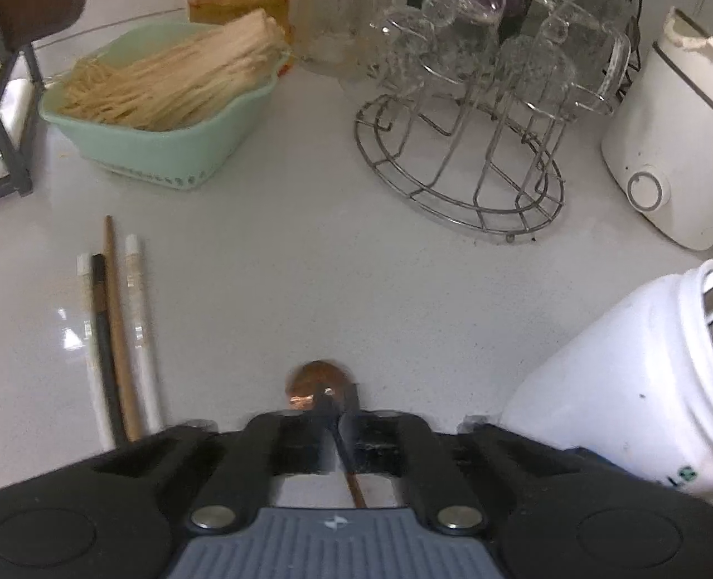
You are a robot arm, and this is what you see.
which one is more distant point (153,202) or point (394,386)

point (153,202)

Can you tell me which is farther away, point (403,242) or point (687,363)?

point (403,242)

Quick one: depth of point (340,15)? No need to be exact.

30 cm

Along the viewing direction, how far away is point (567,14)? No need to be exact.

23 cm

